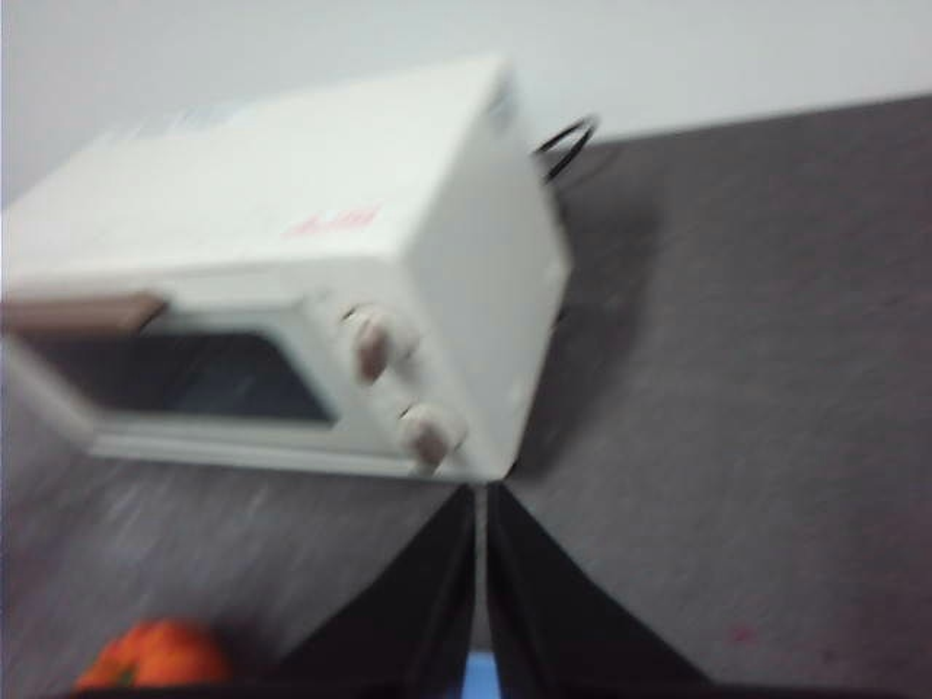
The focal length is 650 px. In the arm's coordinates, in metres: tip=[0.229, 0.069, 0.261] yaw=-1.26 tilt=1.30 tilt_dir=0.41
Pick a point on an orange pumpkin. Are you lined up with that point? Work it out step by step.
Orange pumpkin: pixel (166, 651)
Going straight down, the gripper lands: below the image
Gap right in the image ≈ -0.231 m
Gap up in the image ≈ 0.093 m
Image right, in the arm's axes = (cos(yaw), sin(yaw)) = (cos(-1.26), sin(-1.26)) = (0.306, -0.952)
Image up, in the arm's axes = (-sin(yaw), cos(yaw)) = (0.952, 0.306)
Move = gap right × image right + gap up × image up = -0.231 × (0.306, -0.952) + 0.093 × (0.952, 0.306) = (0.018, 0.248) m
New position = tip + move = (0.229, 0.069) + (0.018, 0.248) = (0.247, 0.317) m
Distance to move = √(0.018² + 0.248²) = 0.249 m
Lined up (within 0.02 m)? 0.249 ≥ 0.02, so no
